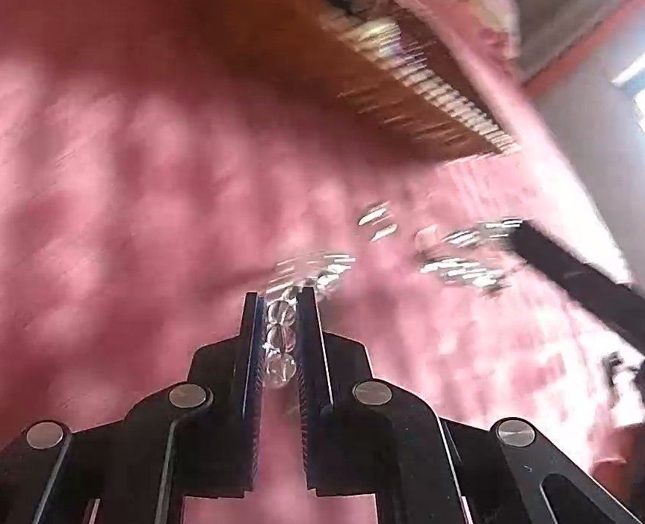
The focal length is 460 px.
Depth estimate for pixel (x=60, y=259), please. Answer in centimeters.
Estimated at 12.1 cm.
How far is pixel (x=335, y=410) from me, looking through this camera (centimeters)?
The camera is 8.1 cm from pixel (x=335, y=410).
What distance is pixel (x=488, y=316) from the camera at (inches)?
Roughly 12.4 in.
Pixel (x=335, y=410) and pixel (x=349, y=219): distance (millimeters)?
Just about 170 mm.
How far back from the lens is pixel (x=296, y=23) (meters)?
Somewhere near 0.200 m.
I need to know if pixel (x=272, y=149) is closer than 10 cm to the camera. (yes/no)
no
